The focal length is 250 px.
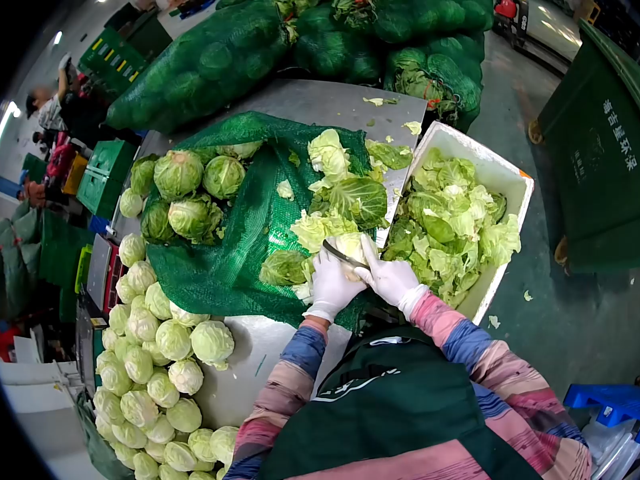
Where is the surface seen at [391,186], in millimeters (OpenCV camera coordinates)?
(187, -143, 625)

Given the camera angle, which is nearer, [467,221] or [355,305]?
[355,305]

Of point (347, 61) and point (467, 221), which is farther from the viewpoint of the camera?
point (347, 61)

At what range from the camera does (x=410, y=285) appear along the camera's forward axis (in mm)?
419

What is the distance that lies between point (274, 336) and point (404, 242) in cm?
42.7

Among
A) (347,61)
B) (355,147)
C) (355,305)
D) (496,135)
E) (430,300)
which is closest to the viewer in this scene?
(430,300)

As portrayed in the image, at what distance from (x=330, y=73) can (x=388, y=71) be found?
23.5 cm

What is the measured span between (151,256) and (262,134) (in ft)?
1.445

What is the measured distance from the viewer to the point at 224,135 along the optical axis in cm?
60.7

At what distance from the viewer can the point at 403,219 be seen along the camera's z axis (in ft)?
2.211

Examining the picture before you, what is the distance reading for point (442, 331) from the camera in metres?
0.351

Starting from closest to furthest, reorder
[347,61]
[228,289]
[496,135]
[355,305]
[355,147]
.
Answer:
[228,289] < [355,305] < [355,147] < [347,61] < [496,135]

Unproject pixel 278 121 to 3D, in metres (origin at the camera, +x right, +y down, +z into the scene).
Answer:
(-0.127, -0.341, 0.645)

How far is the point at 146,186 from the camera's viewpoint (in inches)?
31.04

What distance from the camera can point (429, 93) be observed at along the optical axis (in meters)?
0.664

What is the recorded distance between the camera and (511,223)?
610 mm

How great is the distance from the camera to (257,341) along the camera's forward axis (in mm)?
625

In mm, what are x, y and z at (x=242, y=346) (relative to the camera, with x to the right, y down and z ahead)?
(-231, 302, 637)

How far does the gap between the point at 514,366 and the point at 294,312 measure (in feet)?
1.512

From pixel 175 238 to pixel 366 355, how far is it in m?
0.667

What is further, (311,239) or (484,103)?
(484,103)

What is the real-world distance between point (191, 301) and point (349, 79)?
981 millimetres

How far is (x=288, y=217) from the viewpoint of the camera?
67.4cm
